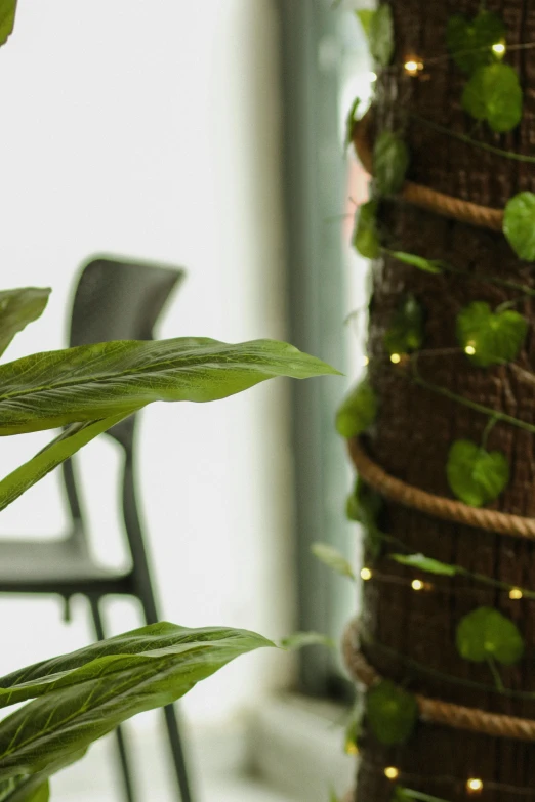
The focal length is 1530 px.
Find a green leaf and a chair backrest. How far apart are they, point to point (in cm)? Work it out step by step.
Green leaf: pixel (490, 334), depth ≈ 137.0 cm
Chair backrest: pixel (117, 318), depth ≈ 199.0 cm
Gap in the image plane ≈ 39.8 cm
Depth gap = 199.0 - 137.0 = 62.0 cm
Straight-line distance = √(gap in the image plane² + depth gap²) = √(39.8² + 62.0²) = 73.7 cm
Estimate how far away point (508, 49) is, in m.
1.37
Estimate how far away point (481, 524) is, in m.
1.39
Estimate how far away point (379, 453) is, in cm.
147.2
